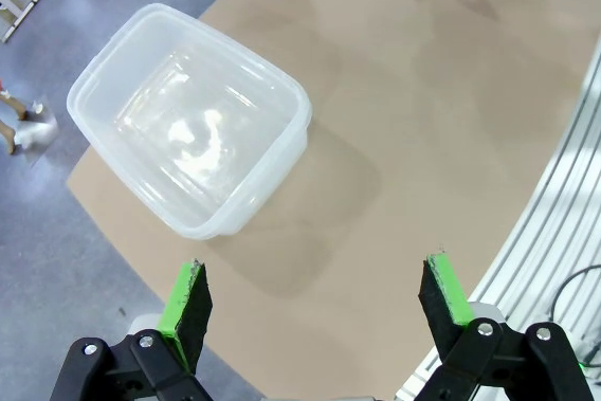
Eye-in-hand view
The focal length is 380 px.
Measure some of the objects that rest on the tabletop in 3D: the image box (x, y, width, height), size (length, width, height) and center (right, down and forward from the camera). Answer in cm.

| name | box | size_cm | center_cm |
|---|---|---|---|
| clear plastic container | [68, 4, 243, 235] | [33.1, 21.3, 11.6] | [-15.6, -10.9, 48.9] |

